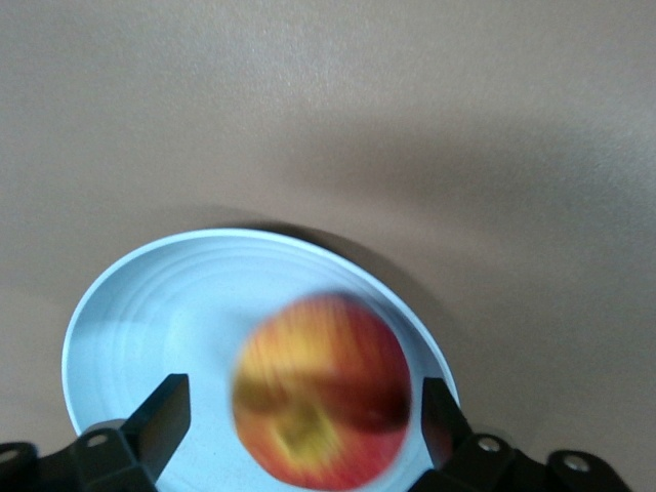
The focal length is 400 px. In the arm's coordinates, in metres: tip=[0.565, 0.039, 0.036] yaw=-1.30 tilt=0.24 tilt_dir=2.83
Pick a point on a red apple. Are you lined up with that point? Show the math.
Red apple: at (323, 405)
Going straight down, the gripper lands at: (306, 400)
Offset right in the image ≈ 0.010 m
Offset up in the image ≈ 0.011 m
Image right, in the arm's axes = (cos(yaw), sin(yaw)) = (cos(-1.30), sin(-1.30)) = (0.267, -0.964)
Image up, in the arm's axes = (-sin(yaw), cos(yaw)) = (0.964, 0.267)
Move = offset right · image right + offset up · image up = 0.010 · (0.267, -0.964) + 0.011 · (0.964, 0.267) = (0.013, -0.007) m
Target = tip + move = (0.565, 0.039) + (0.013, -0.007) = (0.578, 0.032) m
Length of the move = √(0.013² + (-0.007)²) = 0.015 m
Lined up (within 0.02 m)? 0.015 < 0.02, so yes
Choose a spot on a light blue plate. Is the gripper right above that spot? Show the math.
Light blue plate: at (155, 328)
Going straight down, the gripper lands at: (306, 400)
Offset right in the image ≈ -0.088 m
Offset up in the image ≈ 0.009 m
Image right, in the arm's axes = (cos(yaw), sin(yaw)) = (cos(-1.30), sin(-1.30)) = (0.267, -0.964)
Image up, in the arm's axes = (-sin(yaw), cos(yaw)) = (0.964, 0.267)
Move = offset right · image right + offset up · image up = -0.088 · (0.267, -0.964) + 0.009 · (0.964, 0.267) = (-0.015, 0.087) m
Target = tip + move = (0.565, 0.039) + (-0.015, 0.087) = (0.550, 0.126) m
Length of the move = √((-0.015)² + 0.087²) = 0.088 m
Lined up (within 0.02 m)? 0.088 ≥ 0.02, so no
